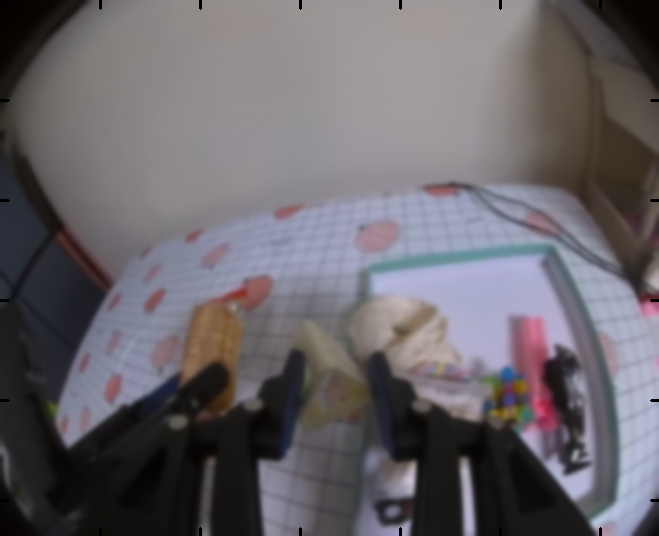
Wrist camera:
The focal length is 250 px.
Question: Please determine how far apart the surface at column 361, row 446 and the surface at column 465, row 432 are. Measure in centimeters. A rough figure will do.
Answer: 15cm

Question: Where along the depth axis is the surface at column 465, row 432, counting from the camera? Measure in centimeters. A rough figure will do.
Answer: 6cm

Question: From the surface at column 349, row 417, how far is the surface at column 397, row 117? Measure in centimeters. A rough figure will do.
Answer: 44cm

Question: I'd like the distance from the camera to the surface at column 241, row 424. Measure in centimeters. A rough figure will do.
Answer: 7cm

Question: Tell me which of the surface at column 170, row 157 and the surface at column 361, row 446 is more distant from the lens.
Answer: the surface at column 170, row 157

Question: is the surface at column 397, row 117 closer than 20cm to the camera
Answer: no

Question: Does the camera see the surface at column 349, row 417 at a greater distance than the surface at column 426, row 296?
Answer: no

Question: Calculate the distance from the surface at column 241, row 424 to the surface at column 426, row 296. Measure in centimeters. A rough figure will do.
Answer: 23cm

